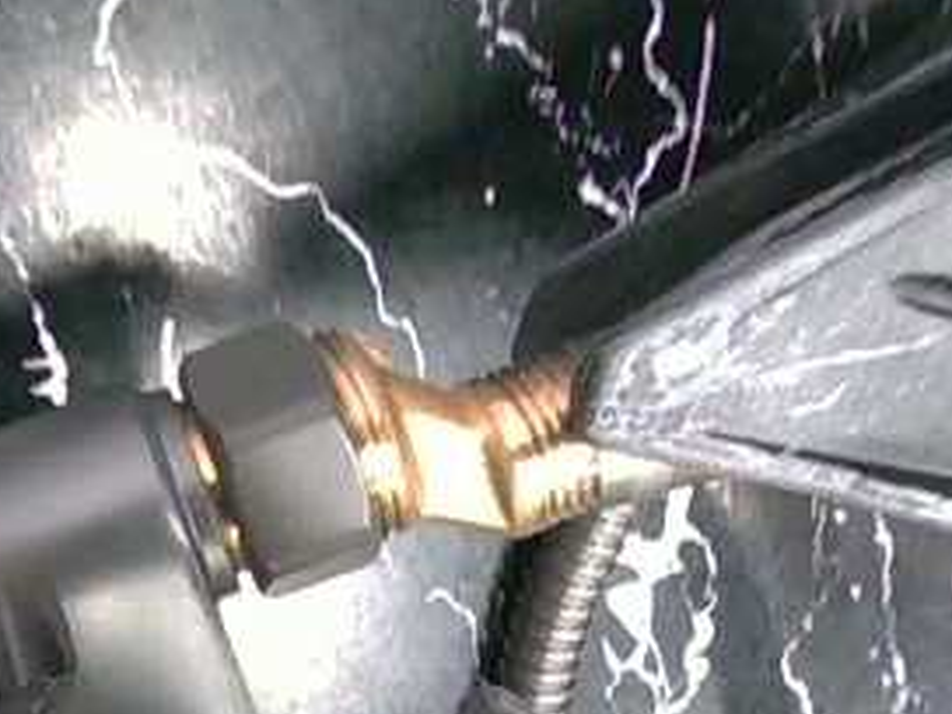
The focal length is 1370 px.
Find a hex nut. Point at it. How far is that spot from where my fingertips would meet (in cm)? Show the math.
Where the fingertips would meet: at (267, 708), depth ≈ 14.9 cm
Hex nut: at (260, 386), depth ≈ 15.5 cm
Ahead = object depth - fingertip depth = 15.5 - 14.9 = 0.6 cm
Right of the fingertips ≈ -0.1 cm
Down from the fingertips ≈ -3.6 cm
Straight-line distance = √(ahead² + right² + down²) = √(0.6² + (-0.1)² + (-3.6)²) = 3.7 cm
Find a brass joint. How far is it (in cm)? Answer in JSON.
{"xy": [484, 456], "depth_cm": 16.0}
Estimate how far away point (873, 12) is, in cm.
23.0
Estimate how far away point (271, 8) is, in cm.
20.0
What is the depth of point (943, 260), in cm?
14.4
